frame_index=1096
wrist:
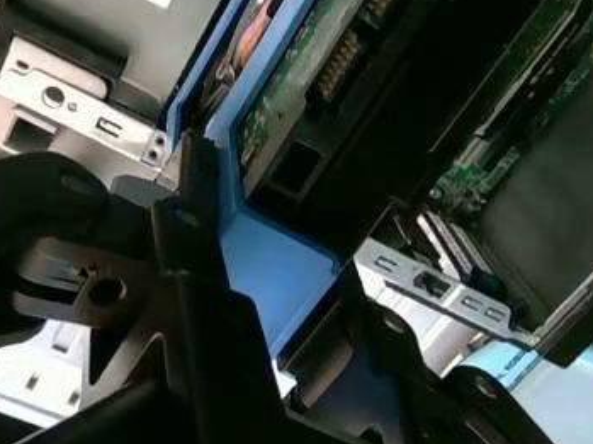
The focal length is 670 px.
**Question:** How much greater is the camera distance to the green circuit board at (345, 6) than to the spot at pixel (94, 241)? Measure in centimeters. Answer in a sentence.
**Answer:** The difference in camera distance, the green circuit board at (345, 6) minus the spot at pixel (94, 241), is 2.4 centimetres.

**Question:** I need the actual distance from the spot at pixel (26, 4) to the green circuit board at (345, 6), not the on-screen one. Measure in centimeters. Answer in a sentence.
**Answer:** The distance separating the spot at pixel (26, 4) and the green circuit board at (345, 6) is roughly 19.1 centimetres.

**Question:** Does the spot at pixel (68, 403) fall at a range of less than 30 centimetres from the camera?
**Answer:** no

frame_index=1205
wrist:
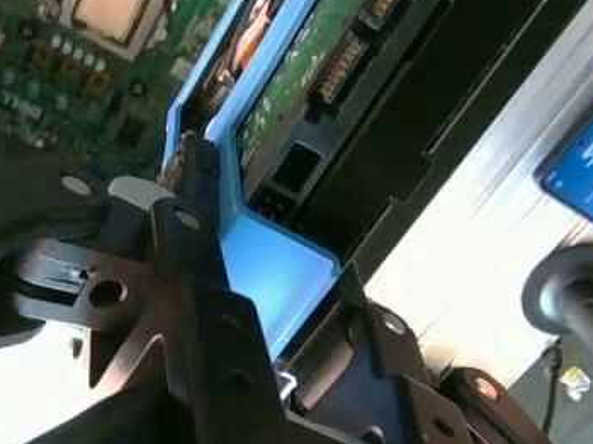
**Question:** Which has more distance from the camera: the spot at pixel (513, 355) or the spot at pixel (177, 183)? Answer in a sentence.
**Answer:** Of the spot at pixel (177, 183) and the spot at pixel (513, 355), the more remote from the camera is the spot at pixel (513, 355).

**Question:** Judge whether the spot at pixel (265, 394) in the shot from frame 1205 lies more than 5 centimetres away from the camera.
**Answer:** yes

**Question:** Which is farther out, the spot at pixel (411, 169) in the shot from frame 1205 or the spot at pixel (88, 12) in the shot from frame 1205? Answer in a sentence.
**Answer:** Of the pair the spot at pixel (411, 169) in the shot from frame 1205 and the spot at pixel (88, 12) in the shot from frame 1205, the one farther out is the spot at pixel (88, 12) in the shot from frame 1205.

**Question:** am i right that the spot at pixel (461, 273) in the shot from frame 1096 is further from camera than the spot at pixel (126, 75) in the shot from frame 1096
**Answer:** yes

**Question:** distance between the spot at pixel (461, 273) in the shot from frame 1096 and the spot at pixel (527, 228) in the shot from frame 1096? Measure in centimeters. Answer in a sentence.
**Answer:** From the spot at pixel (461, 273) in the shot from frame 1096 to the spot at pixel (527, 228) in the shot from frame 1096 it is 8.4 centimetres.

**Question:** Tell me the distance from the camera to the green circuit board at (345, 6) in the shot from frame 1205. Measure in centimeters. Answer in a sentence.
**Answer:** The distance between the lens and the green circuit board at (345, 6) in the shot from frame 1205 is 12.9 centimetres.

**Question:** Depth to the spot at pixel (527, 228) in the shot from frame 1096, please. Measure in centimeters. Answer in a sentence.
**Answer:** The distance between the lens and the spot at pixel (527, 228) in the shot from frame 1096 is 45.4 centimetres.

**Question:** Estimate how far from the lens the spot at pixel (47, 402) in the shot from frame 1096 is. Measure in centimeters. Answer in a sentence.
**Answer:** The distance between the lens and the spot at pixel (47, 402) in the shot from frame 1096 is 56.9 centimetres.

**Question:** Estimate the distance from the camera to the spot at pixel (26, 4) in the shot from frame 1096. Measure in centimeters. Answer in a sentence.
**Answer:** From the lens, the spot at pixel (26, 4) in the shot from frame 1096 is about 26.9 centimetres away.

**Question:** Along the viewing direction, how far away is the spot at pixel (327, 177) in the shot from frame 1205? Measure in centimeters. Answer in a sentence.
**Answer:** Along the camera's viewing axis, the spot at pixel (327, 177) in the shot from frame 1205 is 13.3 centimetres out.

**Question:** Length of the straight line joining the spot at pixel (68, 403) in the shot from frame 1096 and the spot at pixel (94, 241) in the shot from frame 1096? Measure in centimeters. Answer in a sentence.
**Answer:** The straight-line distance between the spot at pixel (68, 403) in the shot from frame 1096 and the spot at pixel (94, 241) in the shot from frame 1096 is 52.3 centimetres.

